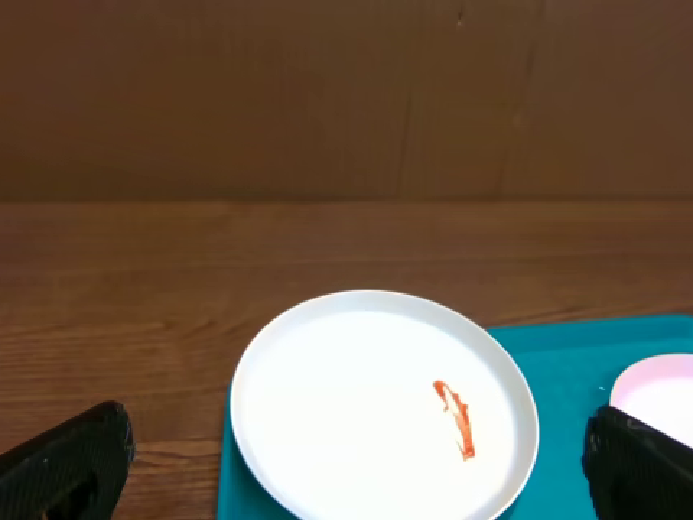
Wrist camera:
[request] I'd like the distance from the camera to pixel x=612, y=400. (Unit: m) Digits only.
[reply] 0.305
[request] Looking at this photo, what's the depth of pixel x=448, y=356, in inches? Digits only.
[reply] 13.1
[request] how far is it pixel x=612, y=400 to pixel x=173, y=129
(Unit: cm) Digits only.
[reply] 51.4
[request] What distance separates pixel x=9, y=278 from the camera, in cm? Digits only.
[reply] 43.1
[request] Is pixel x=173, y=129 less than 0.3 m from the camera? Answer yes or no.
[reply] no
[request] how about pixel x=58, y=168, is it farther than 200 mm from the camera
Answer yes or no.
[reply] yes
